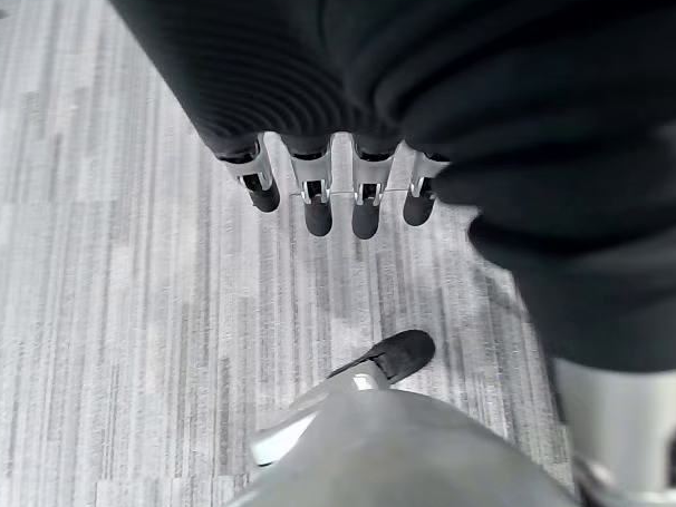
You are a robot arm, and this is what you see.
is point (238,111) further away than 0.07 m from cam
Yes
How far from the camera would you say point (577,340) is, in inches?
3.4 in
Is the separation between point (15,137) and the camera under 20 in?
No
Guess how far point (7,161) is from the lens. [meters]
0.659 m
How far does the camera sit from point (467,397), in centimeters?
53.1 cm
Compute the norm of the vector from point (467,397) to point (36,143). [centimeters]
87.7 cm
